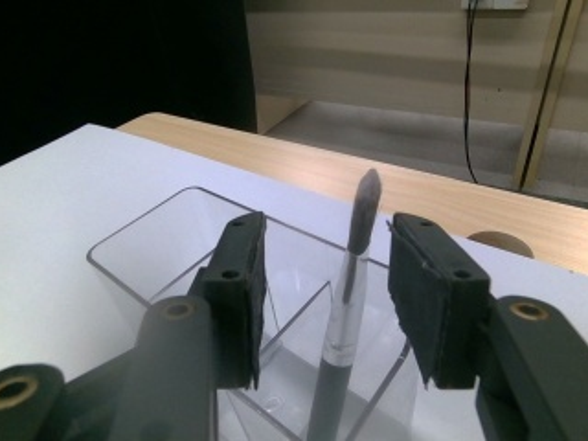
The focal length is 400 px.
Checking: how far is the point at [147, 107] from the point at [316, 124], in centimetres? 107.2 cm
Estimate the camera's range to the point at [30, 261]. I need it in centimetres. 33.2 cm
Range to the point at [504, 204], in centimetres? 34.5 cm
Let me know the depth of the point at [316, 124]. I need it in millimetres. 1962 mm
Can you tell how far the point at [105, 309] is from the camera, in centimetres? 27.9 cm
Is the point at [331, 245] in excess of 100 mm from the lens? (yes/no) yes
